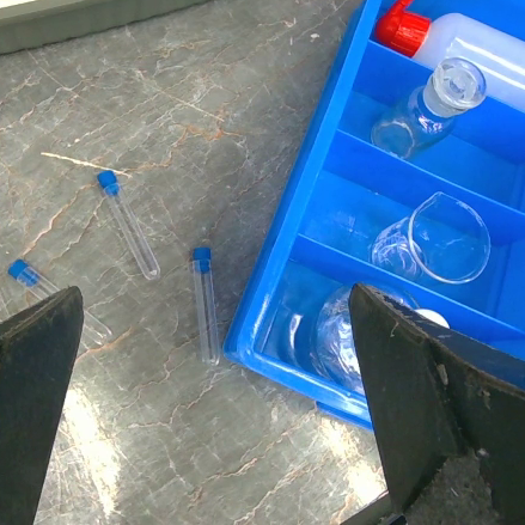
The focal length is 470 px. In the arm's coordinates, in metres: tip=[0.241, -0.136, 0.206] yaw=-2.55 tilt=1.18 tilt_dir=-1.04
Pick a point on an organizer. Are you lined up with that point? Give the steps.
Organizer: at (520, 166)
Going straight down, the gripper lands at: (183, 344)
Error right in the picture ≈ 0.288 m
Error up in the picture ≈ 0.149 m
Picture right, in the arm's axes = (cos(yaw), sin(yaw)) = (cos(-2.55), sin(-2.55)) = (-0.830, -0.558)
Picture up, in the arm's axes = (-sin(yaw), cos(yaw)) = (0.558, -0.830)
Move = error right · picture right + error up · picture up = 0.288 · (-0.830, -0.558) + 0.149 · (0.558, -0.830) = (-0.156, -0.284) m
Target = tip + move = (0.241, -0.136) + (-0.156, -0.284) = (0.085, -0.420) m
Length of the move = √((-0.156)² + (-0.284)²) = 0.324 m
Lined up (within 0.02 m)? 0.324 ≥ 0.02, so no
